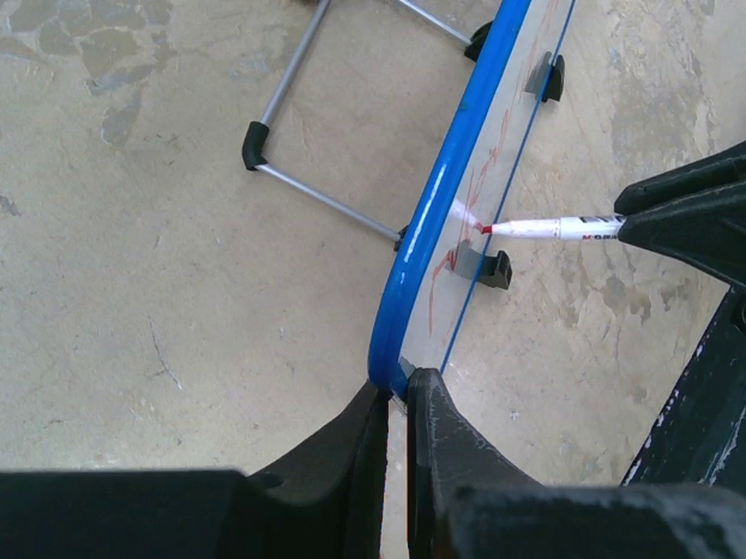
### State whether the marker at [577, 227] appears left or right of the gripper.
right

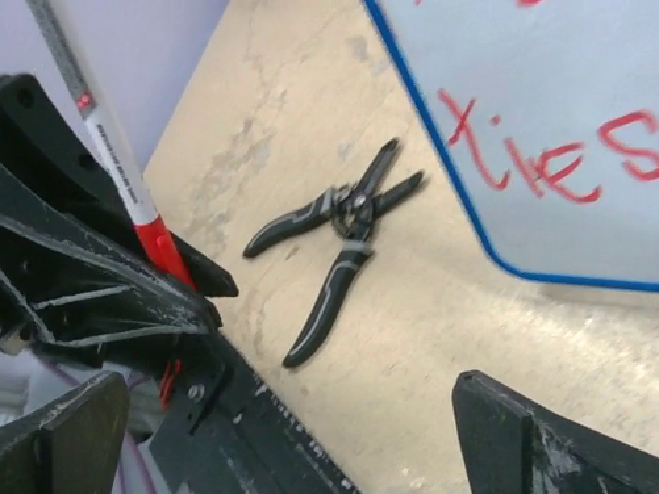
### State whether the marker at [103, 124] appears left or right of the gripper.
left

